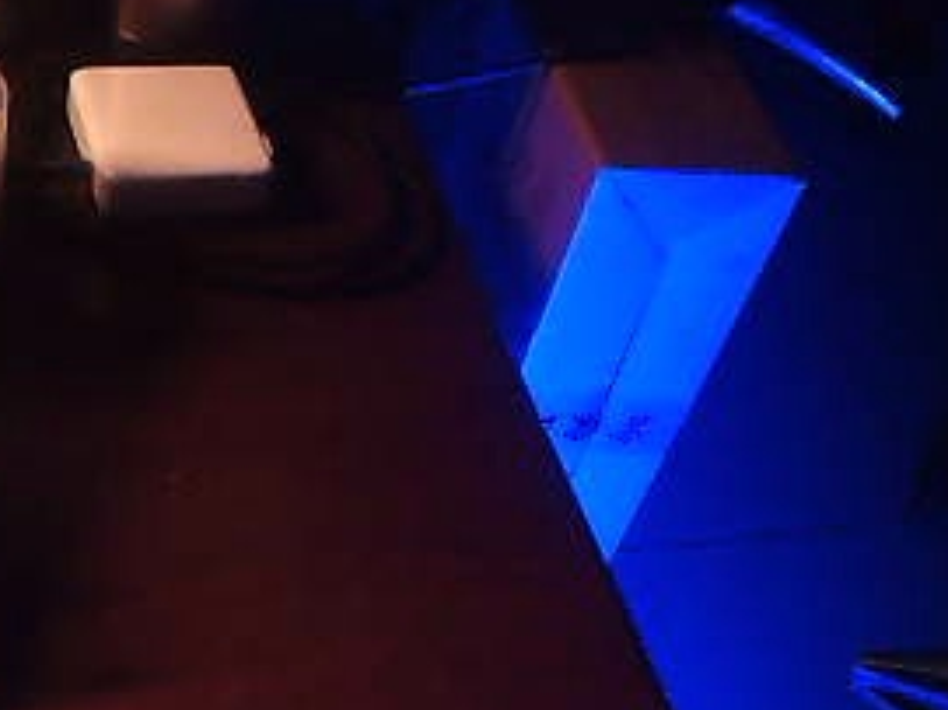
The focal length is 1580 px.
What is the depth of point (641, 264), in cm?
82.3
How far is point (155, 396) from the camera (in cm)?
64.3
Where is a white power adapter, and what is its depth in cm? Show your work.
Location: (169, 134)
Edge pixels: (78, 141), (267, 141)
Size in pixels = 267 - 78 = 189 px
Actual size ≈ 8.4 cm
Depth = focal length * actual size / size in pixels = 1580 * 8.4 / 189 = 70.2 cm
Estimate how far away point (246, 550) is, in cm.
60.3
